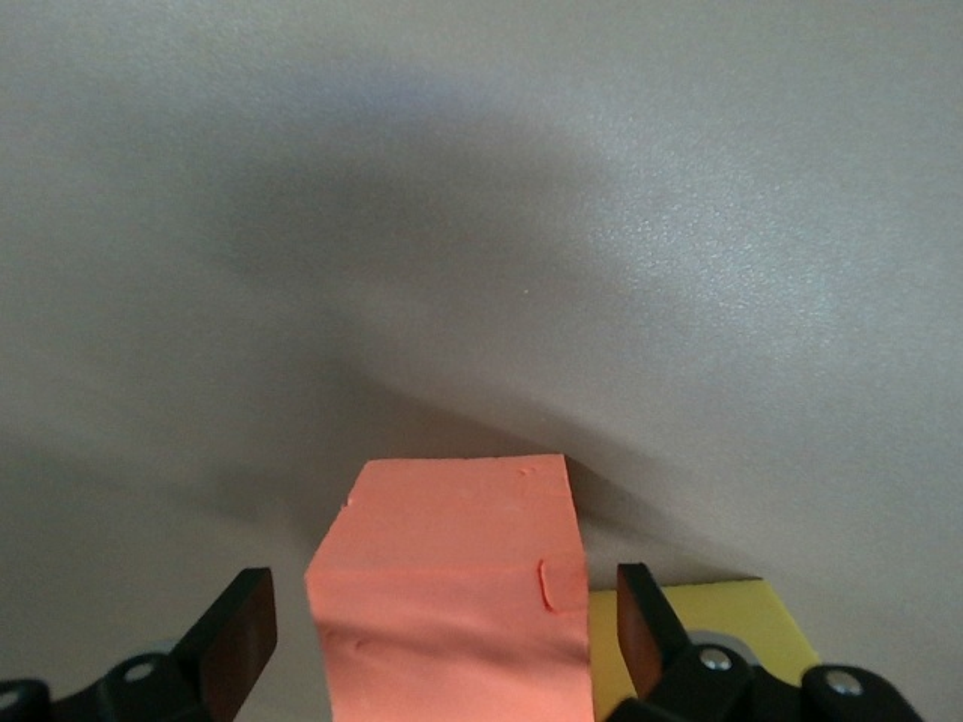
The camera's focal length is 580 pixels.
Question: If a push sent the pink block at (446,579) sliding toward the yellow block at (744,609), which direction would it head from the camera's viewpoint, right or left?
A. right
B. left
Answer: A

Question: If this image were split down the middle into two tiles, which tile would lack the yellow block at (744,609), left or right?
A. right
B. left
Answer: B

